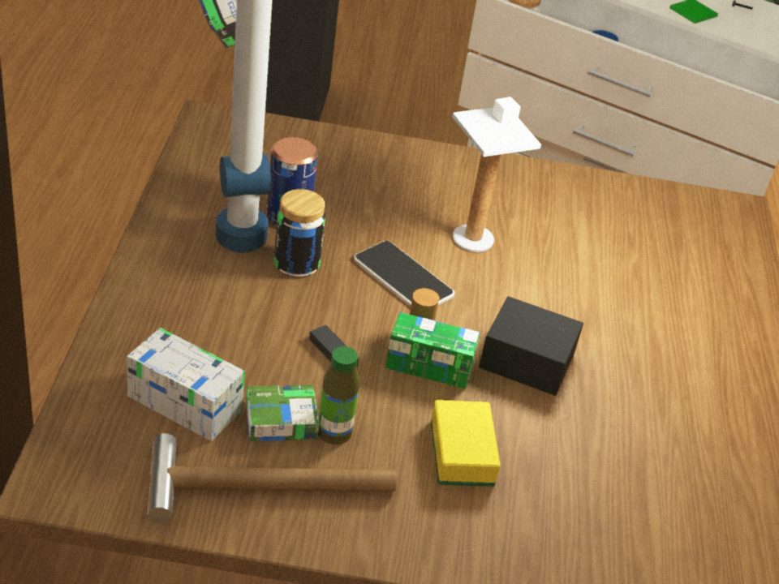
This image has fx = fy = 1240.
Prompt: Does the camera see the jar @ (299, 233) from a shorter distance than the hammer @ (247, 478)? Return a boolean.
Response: false

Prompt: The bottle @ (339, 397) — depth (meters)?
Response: 1.5 m

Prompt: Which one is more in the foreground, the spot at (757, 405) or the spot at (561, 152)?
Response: the spot at (757, 405)

